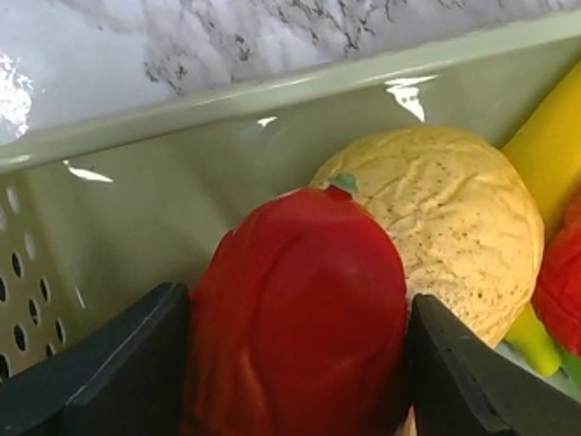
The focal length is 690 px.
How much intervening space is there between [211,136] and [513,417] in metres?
0.164

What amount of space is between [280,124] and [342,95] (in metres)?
0.023

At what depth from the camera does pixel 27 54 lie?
0.211 metres

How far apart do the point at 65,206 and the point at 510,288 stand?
141 millimetres

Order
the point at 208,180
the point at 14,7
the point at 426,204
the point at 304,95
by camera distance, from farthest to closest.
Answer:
the point at 208,180, the point at 14,7, the point at 426,204, the point at 304,95

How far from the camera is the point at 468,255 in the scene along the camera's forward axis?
171 mm

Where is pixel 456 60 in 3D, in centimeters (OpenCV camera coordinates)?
(3.7, -3.5, 14.9)

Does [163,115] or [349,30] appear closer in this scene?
[163,115]

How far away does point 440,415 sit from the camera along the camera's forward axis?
0.351ft

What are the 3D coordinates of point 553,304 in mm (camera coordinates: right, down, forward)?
(79, 26, 201)

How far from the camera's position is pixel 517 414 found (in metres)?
0.080

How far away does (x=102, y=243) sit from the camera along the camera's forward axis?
23.0 centimetres

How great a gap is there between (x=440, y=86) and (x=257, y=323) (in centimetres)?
14.3

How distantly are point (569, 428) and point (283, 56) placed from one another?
0.171 metres

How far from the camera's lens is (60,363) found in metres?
0.101

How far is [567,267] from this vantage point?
0.195 m

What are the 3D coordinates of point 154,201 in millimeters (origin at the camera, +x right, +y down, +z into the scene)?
(-45, -5, 229)

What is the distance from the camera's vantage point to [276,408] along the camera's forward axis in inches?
4.72

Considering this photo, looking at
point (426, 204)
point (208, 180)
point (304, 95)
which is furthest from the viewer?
point (208, 180)

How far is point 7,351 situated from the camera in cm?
17.5

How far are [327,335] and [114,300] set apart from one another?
0.135 m

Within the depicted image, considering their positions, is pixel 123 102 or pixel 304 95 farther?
pixel 123 102

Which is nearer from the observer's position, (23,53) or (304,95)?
(304,95)
